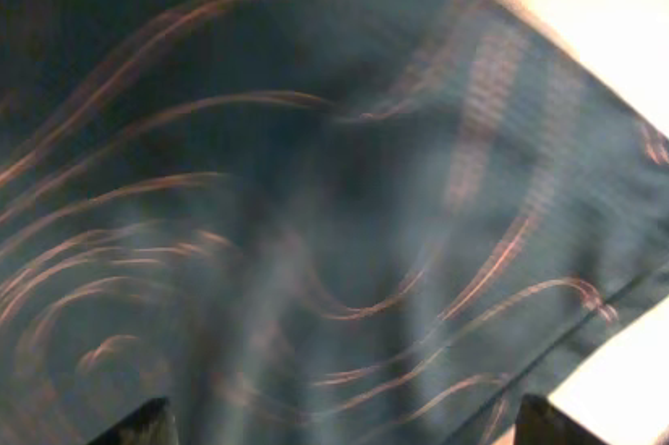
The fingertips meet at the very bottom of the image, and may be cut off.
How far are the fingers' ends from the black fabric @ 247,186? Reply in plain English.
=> Approximately 6.3 centimetres.
